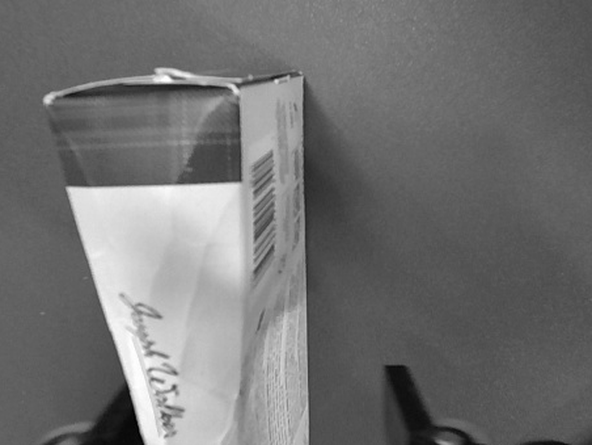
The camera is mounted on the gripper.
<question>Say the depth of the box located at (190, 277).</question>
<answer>Around 10.0 cm</answer>
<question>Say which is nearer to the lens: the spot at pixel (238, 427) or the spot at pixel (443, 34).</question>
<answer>The spot at pixel (238, 427)</answer>
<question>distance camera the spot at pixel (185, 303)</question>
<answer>Around 10.2 cm</answer>
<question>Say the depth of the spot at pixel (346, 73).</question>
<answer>Around 18.8 cm</answer>
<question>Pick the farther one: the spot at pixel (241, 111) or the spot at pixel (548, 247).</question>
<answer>The spot at pixel (548, 247)</answer>
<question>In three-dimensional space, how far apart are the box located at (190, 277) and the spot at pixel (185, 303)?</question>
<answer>Around 0.6 cm</answer>
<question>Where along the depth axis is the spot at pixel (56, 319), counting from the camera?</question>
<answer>Around 23.6 cm</answer>
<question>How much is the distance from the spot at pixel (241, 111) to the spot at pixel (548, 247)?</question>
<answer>Around 15.0 cm</answer>
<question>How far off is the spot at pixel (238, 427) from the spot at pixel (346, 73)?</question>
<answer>Around 12.9 cm</answer>
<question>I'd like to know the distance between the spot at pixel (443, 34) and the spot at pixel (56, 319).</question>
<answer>Around 20.6 cm</answer>
